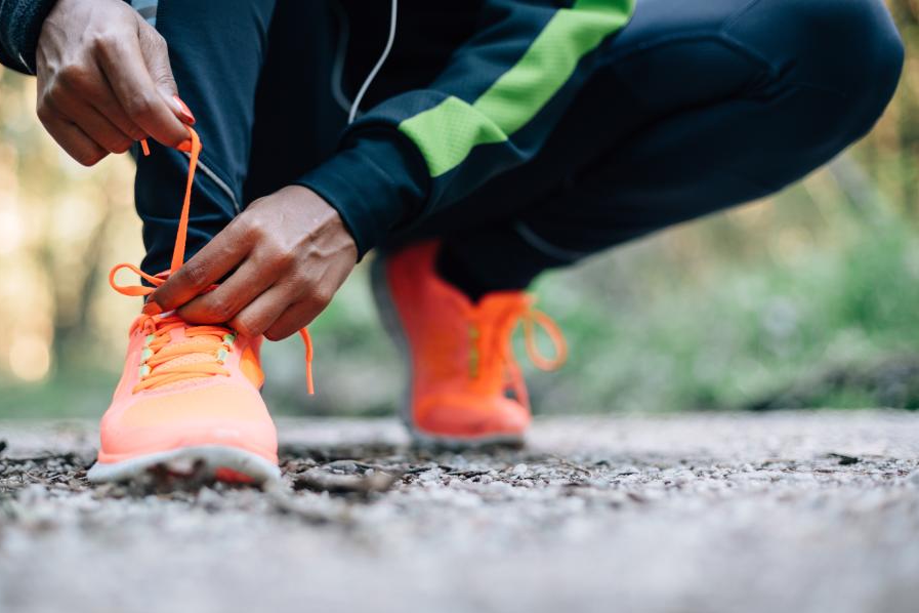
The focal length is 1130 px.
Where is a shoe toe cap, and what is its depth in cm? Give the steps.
Pixel: (191, 422)
Opposite edges: (100, 426), (270, 418)
Span in the image = sqrt((270 - 100)**2 + (426 - 418)**2) = 170 px
Actual span ~ 9.3 cm
Depth = focal length * actual span / span in the image = 1130 * 9.3 / 170 = 61.8 cm
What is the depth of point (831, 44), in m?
0.879
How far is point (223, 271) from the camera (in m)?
0.658
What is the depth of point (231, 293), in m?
0.659
